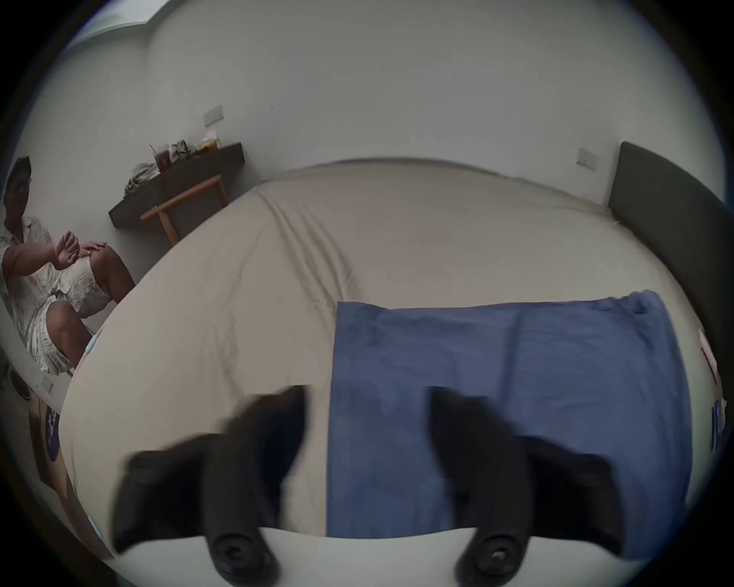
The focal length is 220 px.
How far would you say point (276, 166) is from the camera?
1.049 meters

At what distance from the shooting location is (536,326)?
21.4 centimetres

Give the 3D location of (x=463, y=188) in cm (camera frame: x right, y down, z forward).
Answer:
(31.2, -34.5, 61.3)

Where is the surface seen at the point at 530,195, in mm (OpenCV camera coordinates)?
(634, -387, 631)

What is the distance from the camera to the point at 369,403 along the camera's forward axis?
0.567 ft

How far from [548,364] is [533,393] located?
0.152ft

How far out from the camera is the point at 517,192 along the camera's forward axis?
0.632 metres

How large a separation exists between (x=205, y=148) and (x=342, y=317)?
1285 mm

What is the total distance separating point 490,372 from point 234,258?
1.489 ft

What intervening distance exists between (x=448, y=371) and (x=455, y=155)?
1.086 meters

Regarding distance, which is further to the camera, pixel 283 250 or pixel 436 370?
pixel 283 250

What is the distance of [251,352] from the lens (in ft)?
0.722

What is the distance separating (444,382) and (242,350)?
0.722 feet

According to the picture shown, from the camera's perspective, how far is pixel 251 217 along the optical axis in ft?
1.738

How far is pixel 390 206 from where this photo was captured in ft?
1.617

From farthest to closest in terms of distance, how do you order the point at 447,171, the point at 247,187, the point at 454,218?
the point at 247,187 > the point at 447,171 > the point at 454,218

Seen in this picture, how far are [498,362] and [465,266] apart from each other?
16.5 cm

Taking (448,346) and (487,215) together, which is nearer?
(448,346)

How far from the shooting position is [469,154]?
33.64 inches

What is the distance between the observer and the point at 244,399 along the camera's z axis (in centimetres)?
17.8

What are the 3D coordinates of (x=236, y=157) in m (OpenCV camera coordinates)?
(-0.761, -0.801, 0.952)

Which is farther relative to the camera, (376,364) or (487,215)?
(487,215)

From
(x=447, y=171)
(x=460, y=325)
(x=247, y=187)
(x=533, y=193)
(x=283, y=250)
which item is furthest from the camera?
(x=247, y=187)
